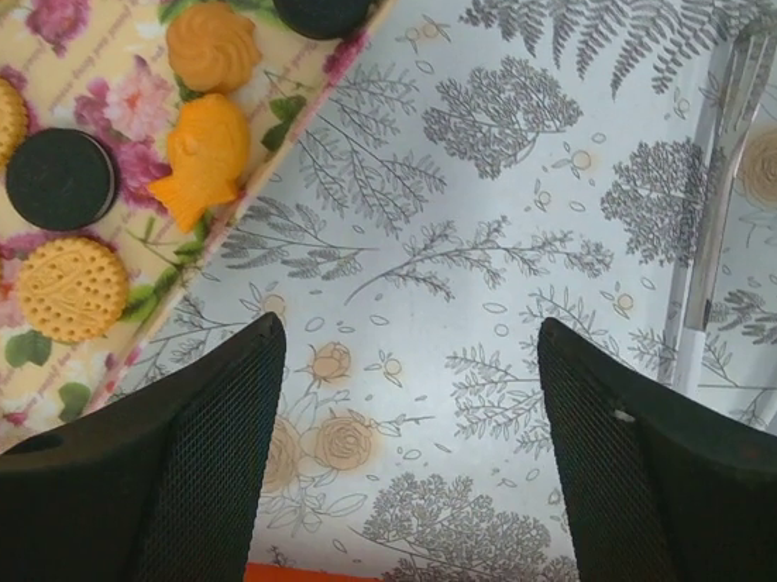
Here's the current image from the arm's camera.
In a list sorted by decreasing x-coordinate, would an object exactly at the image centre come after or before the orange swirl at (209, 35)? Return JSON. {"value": "before"}
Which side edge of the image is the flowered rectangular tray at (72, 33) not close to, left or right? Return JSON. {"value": "right"}
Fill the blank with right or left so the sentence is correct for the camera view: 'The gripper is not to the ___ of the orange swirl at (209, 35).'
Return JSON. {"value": "left"}
